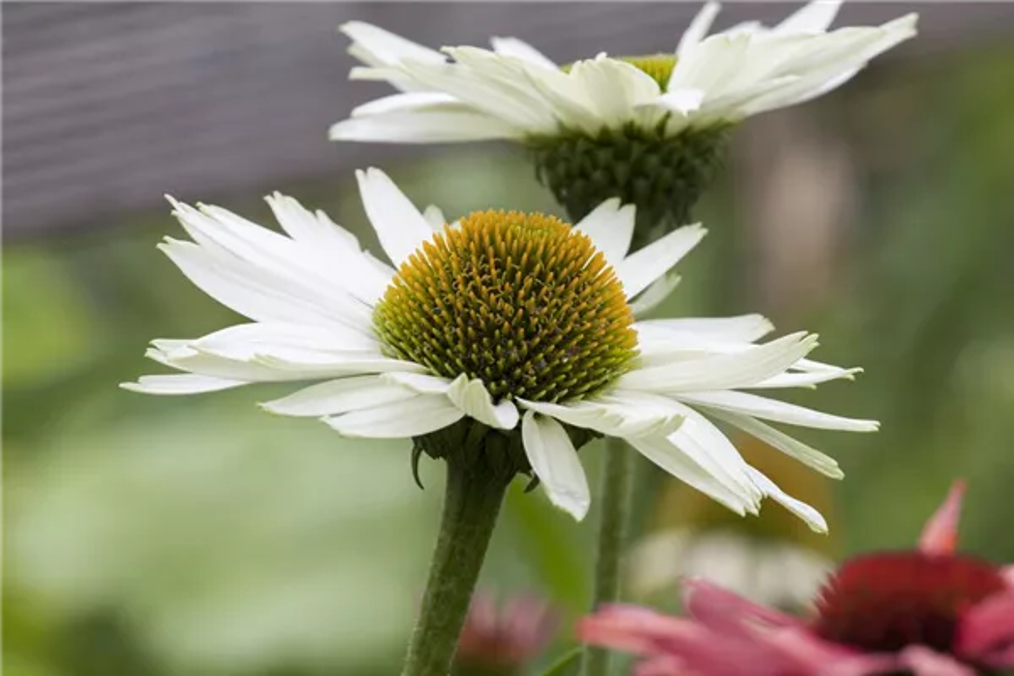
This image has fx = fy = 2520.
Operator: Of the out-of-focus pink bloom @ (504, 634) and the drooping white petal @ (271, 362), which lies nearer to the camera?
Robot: drooping white petal
